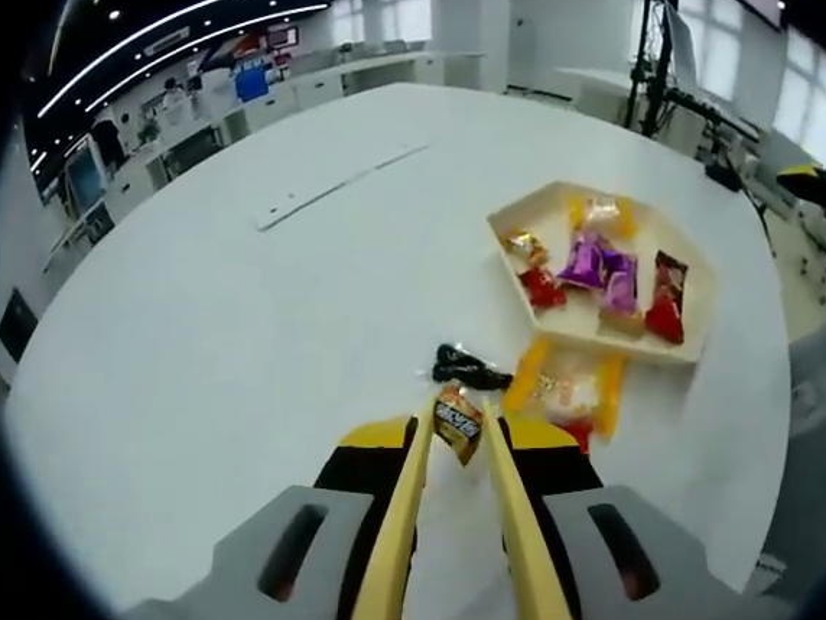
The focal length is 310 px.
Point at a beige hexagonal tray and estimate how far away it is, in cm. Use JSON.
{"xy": [540, 213], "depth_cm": 28.9}
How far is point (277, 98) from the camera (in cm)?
157.9
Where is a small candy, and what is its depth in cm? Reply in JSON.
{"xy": [543, 292], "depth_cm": 21.4}
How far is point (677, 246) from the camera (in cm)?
24.4
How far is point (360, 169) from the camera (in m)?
0.399
